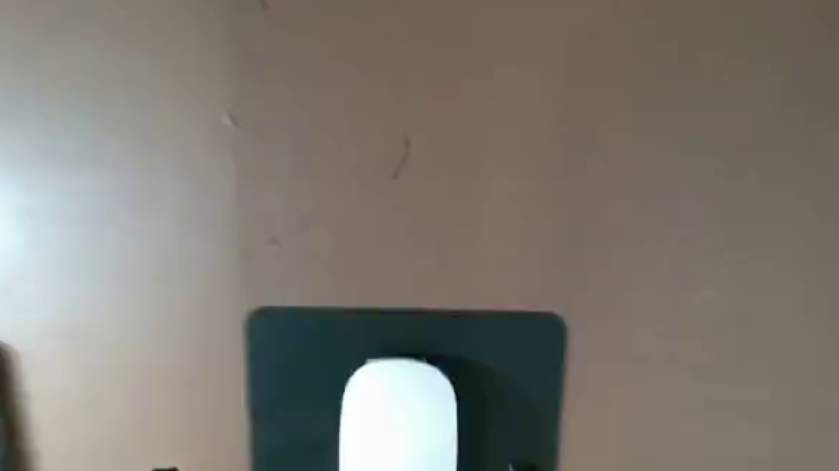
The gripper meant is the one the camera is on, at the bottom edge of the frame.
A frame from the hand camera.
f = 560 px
- Please report the left/right offset of the white mouse at x=397, y=440 from the gripper. Report lengths in cm.
- right by 1.6 cm
- How far forward until the jaws are level with the white mouse at x=397, y=440, in cm?
- 11.4 cm
